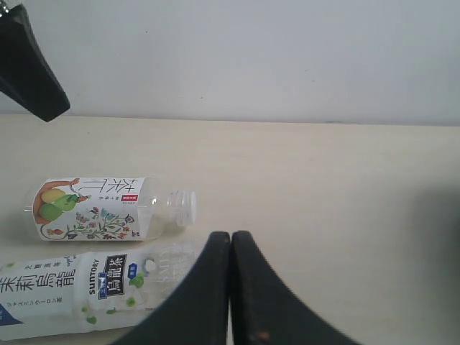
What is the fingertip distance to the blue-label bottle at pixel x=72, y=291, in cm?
20.8 centimetres.
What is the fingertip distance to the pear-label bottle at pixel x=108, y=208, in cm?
28.1 centimetres.
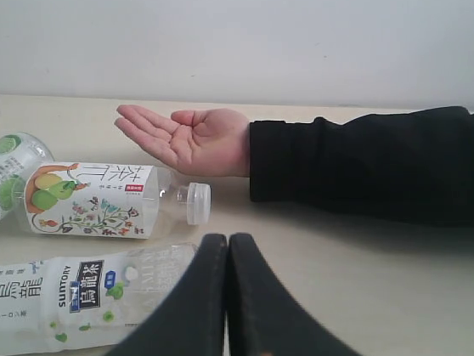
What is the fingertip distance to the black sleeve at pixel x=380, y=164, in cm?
26.7 centimetres.
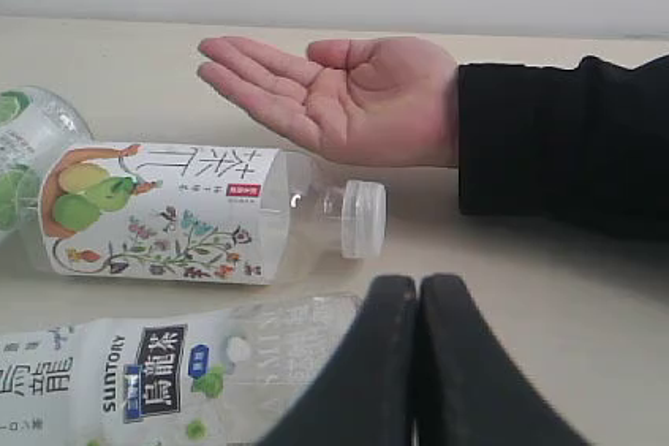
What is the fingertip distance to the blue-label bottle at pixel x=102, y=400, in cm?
20.2 centimetres.
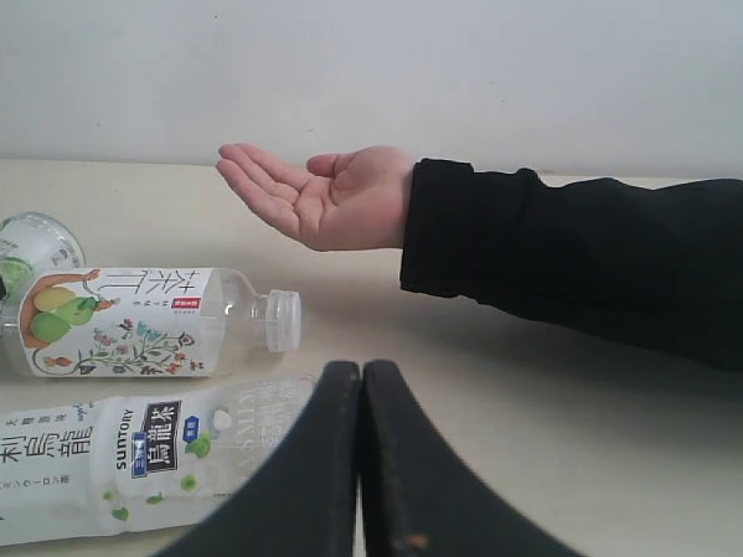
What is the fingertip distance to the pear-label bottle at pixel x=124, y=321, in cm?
28.8 centimetres.
